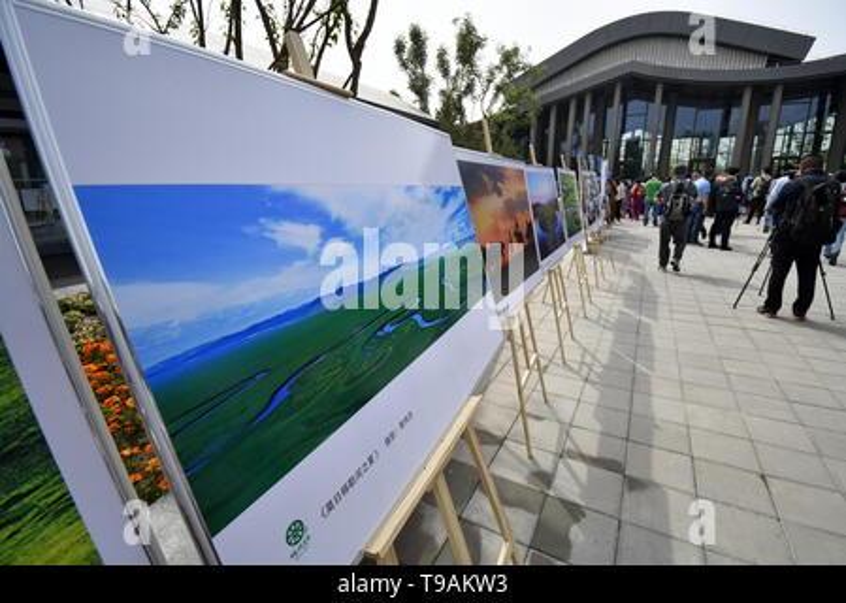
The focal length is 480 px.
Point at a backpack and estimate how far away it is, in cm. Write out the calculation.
Position in the image: (816, 215)
Opposite edges: (805, 245), (829, 181)
Size in the image = √((829 - 805)² + (245 - 181)²) = 68 px
Actual size ≈ 68.2 cm
Depth = focal length × actual size / size in the image = 480 × 68.2 / 68 = 481.4 cm
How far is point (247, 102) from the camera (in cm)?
156.0
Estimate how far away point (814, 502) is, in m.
2.79
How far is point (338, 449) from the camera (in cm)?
165.5
